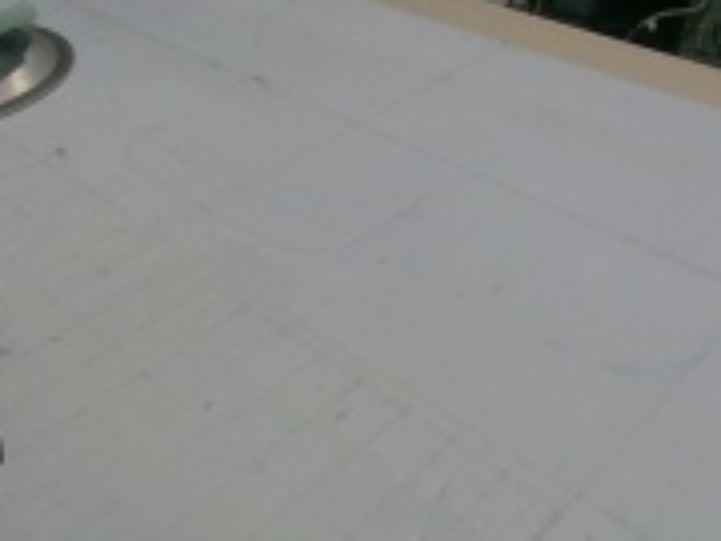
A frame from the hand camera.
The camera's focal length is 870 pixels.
Which sits further from the lens, the surface at <494, 442> or the surface at <434, 222>?
The surface at <434, 222>
From the camera's point of view, which is nearer: the surface at <674, 242> or the surface at <530, 130>?
The surface at <674, 242>
Where along the depth axis is the surface at <538, 70>, counting from the camera?
480mm
which is nearer, the surface at <230, 310> or the surface at <106, 210>
The surface at <230, 310>
